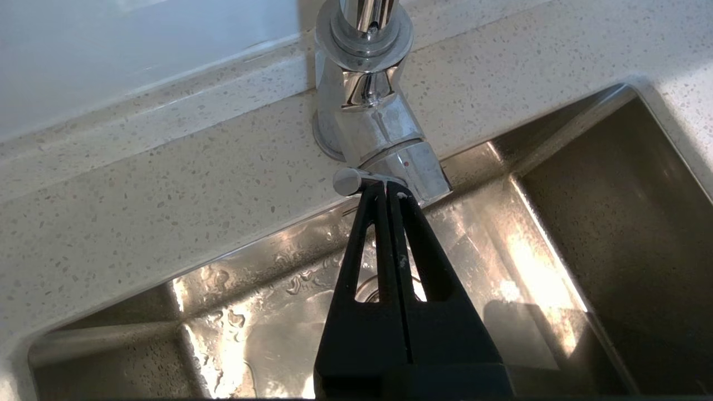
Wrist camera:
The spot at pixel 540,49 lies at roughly 11 in from the camera.
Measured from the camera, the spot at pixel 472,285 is 18 in away.
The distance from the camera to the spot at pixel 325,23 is 6 in.
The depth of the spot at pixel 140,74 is 9 in.
